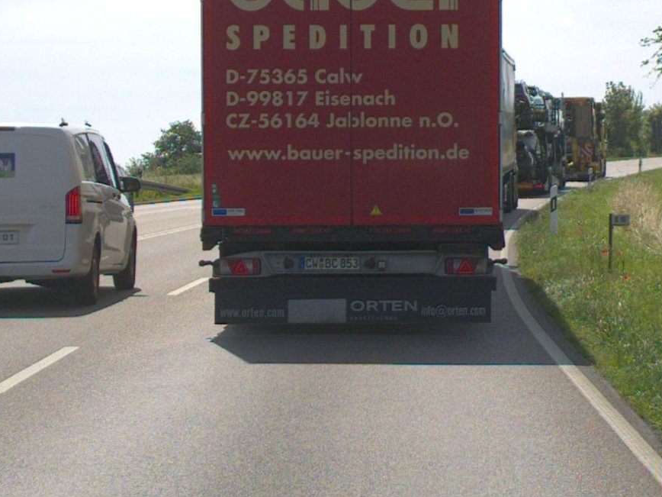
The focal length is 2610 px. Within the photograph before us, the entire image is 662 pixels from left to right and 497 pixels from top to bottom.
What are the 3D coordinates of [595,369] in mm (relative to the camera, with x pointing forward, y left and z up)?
(18664, -1884, -862)

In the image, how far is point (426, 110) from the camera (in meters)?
21.5

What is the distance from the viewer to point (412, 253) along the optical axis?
2382 centimetres

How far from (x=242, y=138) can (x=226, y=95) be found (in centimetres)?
38

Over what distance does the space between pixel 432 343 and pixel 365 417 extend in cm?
592

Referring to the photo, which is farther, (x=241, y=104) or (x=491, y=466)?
(x=241, y=104)

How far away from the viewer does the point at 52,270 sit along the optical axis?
24.9 m

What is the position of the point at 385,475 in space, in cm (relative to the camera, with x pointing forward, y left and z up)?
(1266, -26, -109)

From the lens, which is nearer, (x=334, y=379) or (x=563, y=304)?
(x=334, y=379)

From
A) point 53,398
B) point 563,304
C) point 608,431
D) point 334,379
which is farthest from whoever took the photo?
point 563,304

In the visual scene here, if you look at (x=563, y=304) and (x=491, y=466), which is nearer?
(x=491, y=466)

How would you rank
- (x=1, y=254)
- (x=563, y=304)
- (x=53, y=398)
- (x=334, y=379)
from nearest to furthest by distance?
(x=53, y=398), (x=334, y=379), (x=1, y=254), (x=563, y=304)

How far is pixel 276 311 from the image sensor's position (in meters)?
21.8

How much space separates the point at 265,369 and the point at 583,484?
6586 mm

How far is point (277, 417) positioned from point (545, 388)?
8.59ft

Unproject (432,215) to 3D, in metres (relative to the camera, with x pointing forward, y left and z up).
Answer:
(21.69, -0.84, 0.27)

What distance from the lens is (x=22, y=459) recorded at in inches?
523

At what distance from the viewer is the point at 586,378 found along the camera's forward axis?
18.0 metres

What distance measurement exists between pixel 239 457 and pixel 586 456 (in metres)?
1.78

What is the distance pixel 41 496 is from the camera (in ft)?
38.9

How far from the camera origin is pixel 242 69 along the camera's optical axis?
851 inches

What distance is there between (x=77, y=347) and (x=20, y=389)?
12.6ft

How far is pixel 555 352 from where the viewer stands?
2034 centimetres
